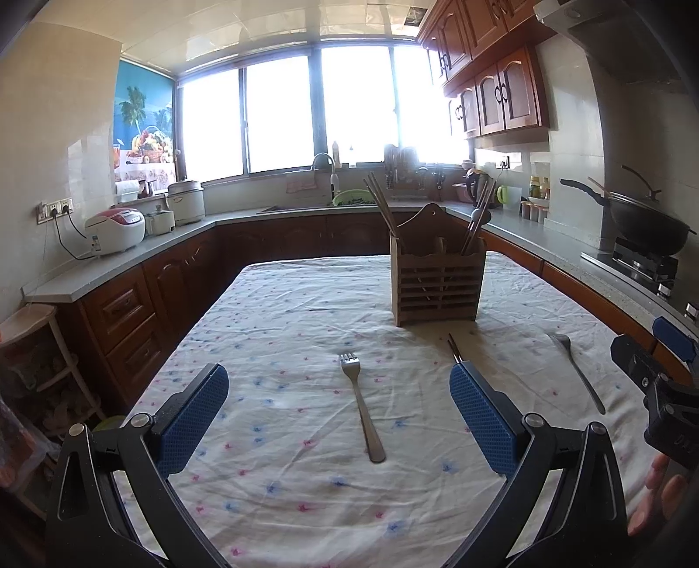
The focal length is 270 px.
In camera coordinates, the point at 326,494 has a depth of 18 centimeters.
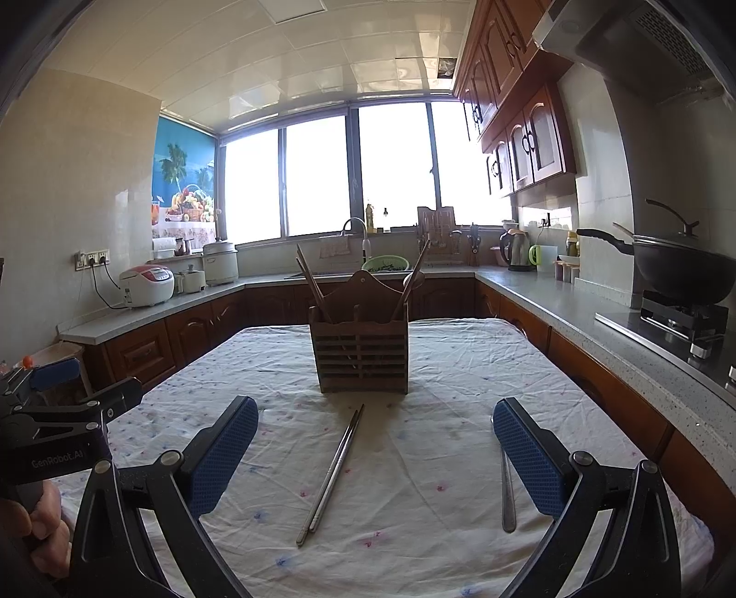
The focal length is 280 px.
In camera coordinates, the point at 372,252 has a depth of 209 centimeters.
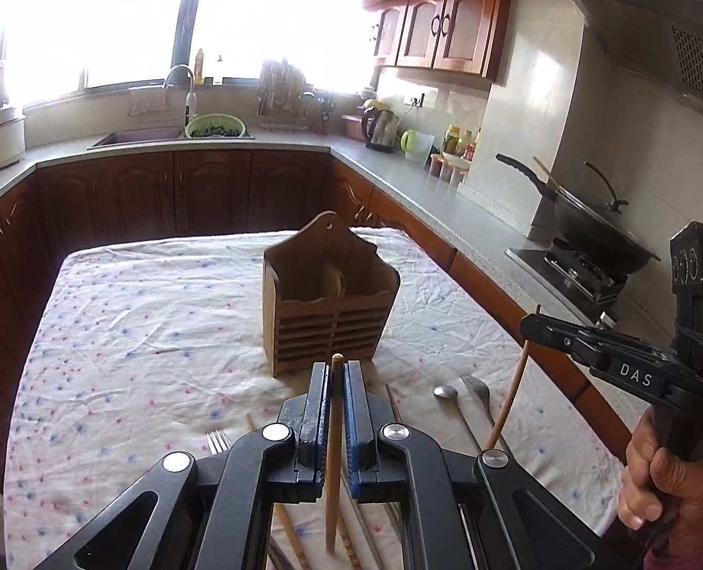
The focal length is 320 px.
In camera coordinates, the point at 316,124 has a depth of 169 centimeters.
